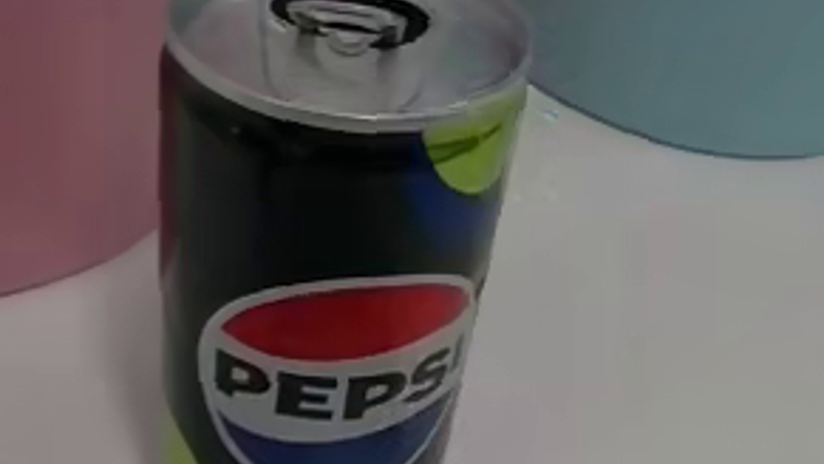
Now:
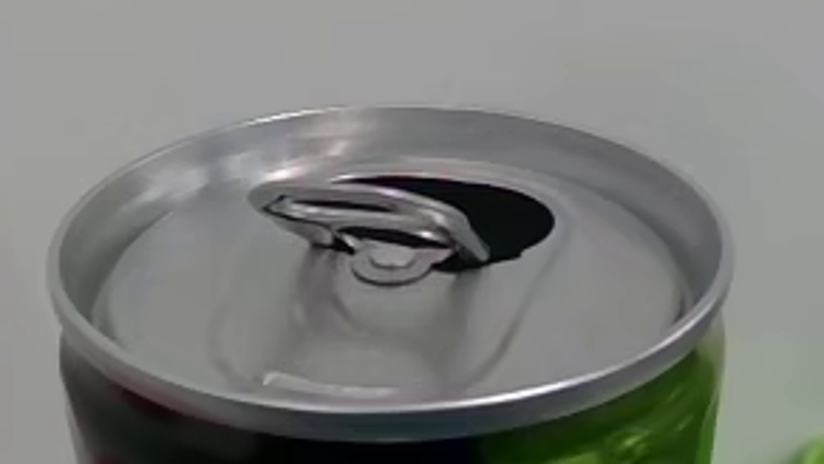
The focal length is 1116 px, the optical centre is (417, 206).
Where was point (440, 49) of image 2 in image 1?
out of view
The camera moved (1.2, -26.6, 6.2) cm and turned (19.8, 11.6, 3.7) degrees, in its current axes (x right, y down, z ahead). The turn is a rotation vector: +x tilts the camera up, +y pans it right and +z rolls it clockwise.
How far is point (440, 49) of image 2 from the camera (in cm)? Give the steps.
Match in image 1: out of view, so can't triangulate
Depth ≈ 31.5 cm
